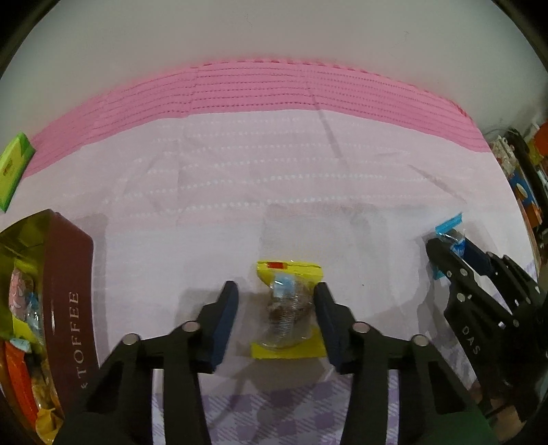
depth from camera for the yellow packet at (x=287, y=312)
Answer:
About 11.0 cm
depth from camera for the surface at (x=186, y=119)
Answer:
About 18.5 cm
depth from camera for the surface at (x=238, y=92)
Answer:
About 21.1 cm
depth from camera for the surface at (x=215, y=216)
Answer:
About 14.5 cm
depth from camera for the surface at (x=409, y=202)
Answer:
About 16.7 cm
